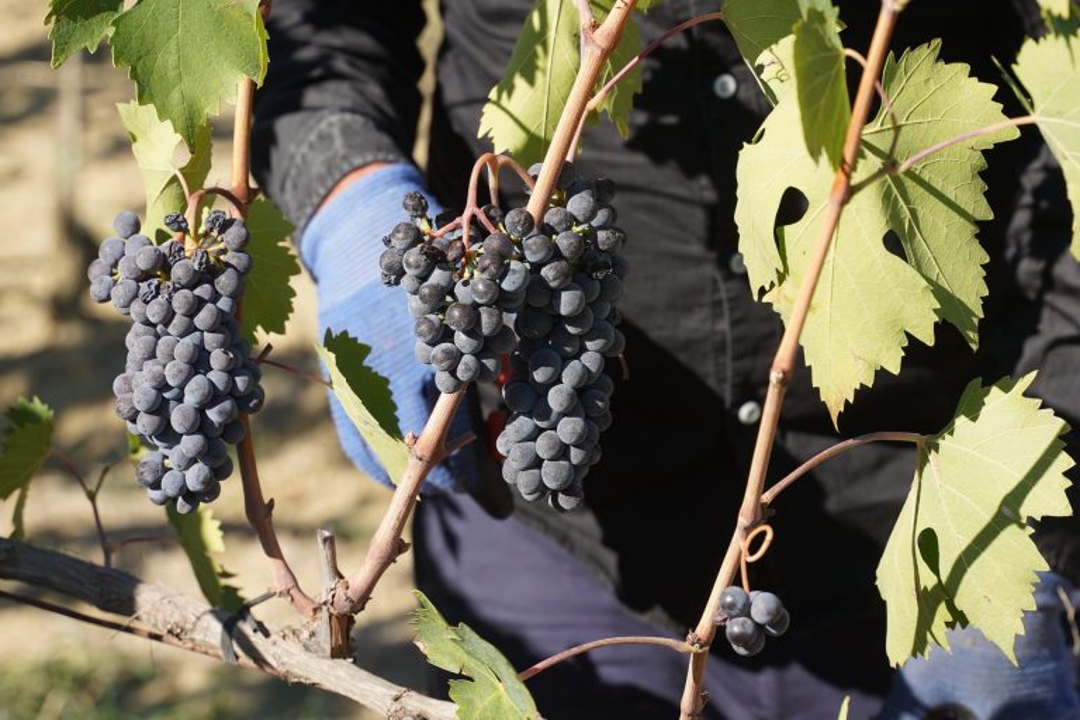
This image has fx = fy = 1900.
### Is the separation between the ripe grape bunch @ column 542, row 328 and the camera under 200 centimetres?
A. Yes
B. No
A.

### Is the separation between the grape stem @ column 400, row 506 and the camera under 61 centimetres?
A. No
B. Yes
A.

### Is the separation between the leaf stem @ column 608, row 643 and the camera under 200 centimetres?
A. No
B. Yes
B.

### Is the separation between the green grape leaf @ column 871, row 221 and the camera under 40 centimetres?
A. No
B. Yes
A.

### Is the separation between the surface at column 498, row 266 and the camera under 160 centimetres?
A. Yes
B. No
A.

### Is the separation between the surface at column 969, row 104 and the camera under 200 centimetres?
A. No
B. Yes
B.

